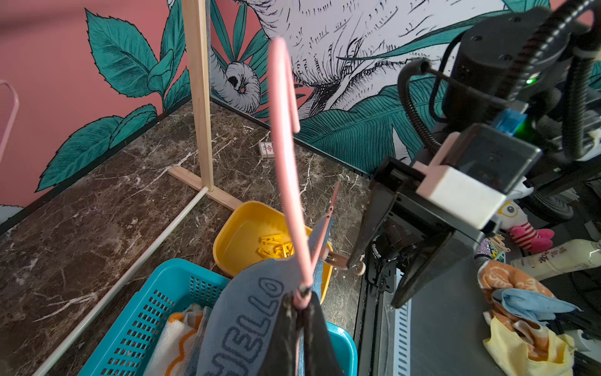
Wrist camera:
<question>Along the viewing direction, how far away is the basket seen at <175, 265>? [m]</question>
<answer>0.342 m</answer>
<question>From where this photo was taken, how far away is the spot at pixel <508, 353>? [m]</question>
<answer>0.476 m</answer>
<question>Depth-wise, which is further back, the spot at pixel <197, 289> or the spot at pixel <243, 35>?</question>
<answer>the spot at pixel <243, 35></answer>
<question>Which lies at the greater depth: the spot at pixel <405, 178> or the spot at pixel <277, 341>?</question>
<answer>the spot at pixel <405, 178></answer>
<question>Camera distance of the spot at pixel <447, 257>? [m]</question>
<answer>0.162 m</answer>
